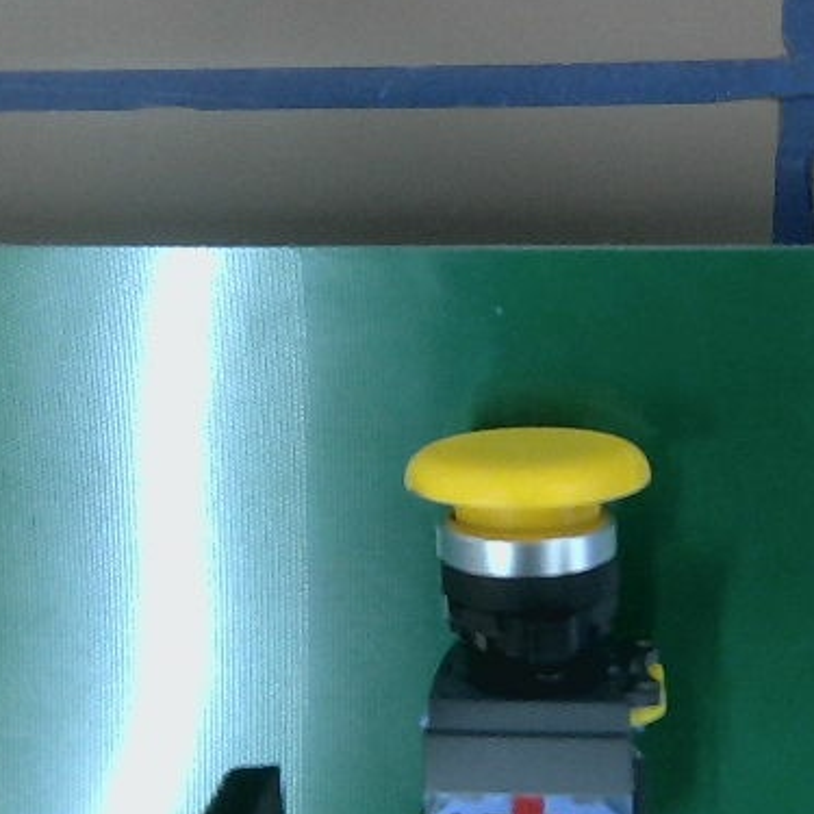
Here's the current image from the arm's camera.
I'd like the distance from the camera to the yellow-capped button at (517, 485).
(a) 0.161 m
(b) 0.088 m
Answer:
(a) 0.161 m
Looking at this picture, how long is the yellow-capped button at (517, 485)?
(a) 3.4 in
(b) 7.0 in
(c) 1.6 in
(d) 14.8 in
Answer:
(c) 1.6 in
